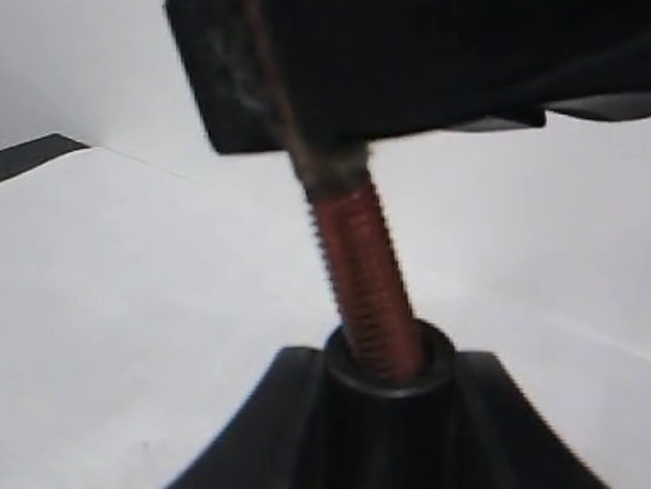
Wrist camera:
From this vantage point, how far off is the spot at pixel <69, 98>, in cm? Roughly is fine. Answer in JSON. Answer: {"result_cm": 87}
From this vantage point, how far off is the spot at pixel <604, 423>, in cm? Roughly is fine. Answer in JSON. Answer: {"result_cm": 63}
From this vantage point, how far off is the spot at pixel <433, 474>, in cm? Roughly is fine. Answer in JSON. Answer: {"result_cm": 11}
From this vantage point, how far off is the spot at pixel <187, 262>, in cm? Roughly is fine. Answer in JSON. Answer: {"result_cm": 71}
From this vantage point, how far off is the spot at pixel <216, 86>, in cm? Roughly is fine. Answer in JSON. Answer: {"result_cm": 10}
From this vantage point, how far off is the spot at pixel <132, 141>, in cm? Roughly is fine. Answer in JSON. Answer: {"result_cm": 86}
